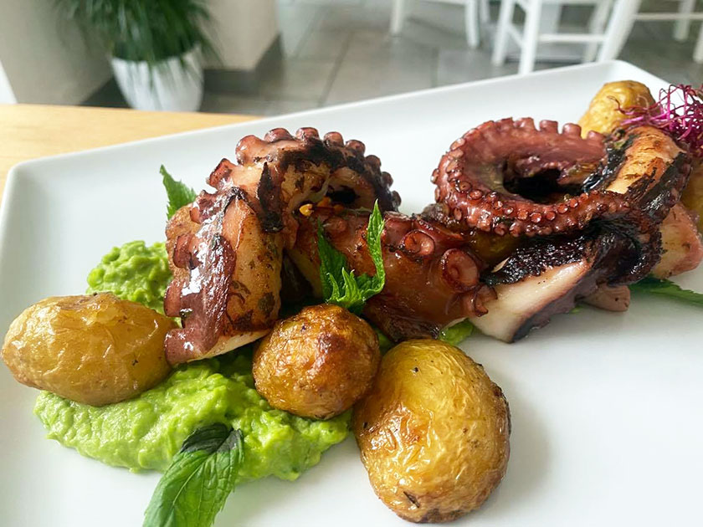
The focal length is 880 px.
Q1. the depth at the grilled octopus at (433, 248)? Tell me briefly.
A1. Depth: 26.0 centimetres.

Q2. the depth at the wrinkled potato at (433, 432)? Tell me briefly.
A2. Depth: 23.0 centimetres.

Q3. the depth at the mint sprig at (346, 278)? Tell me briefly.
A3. Depth: 24.7 centimetres.

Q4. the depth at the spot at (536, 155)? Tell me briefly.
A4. Depth: 29.0 centimetres.

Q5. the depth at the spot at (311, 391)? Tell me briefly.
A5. Depth: 23.3 centimetres.

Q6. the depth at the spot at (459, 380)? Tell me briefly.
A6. Depth: 23.9 centimetres.

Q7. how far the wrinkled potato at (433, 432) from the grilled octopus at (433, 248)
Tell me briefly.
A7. Looks like 5.7 centimetres.

